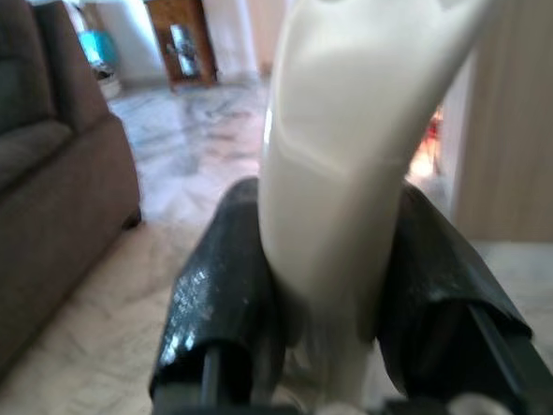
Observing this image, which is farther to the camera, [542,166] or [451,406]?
[542,166]

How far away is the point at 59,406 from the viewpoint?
0.94m

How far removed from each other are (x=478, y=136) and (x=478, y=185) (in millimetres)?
151

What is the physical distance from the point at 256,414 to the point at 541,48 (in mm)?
1071

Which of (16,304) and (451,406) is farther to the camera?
(16,304)

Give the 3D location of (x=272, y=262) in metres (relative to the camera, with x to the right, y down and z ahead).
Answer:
(-0.001, 0.009, 0.064)

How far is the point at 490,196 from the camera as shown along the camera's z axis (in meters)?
1.07

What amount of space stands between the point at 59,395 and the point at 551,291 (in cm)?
127.6

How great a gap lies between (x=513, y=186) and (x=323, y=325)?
1.16 meters

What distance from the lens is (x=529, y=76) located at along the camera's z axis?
89.1cm

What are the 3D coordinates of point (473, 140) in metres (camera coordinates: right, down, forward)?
(0.519, -0.175, 0.992)

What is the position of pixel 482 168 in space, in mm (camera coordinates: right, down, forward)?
(559, -107, 1028)

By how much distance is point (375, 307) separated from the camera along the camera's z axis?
70 mm

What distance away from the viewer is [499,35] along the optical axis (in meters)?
0.87

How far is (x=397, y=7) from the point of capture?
71 millimetres

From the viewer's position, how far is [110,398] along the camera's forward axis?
93.7 centimetres

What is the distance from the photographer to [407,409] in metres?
0.08

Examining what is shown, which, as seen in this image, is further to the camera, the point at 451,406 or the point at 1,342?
the point at 1,342

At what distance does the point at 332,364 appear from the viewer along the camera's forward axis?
7.7 centimetres

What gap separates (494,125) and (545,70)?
15.6 cm

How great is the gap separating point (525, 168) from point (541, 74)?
23.9 centimetres
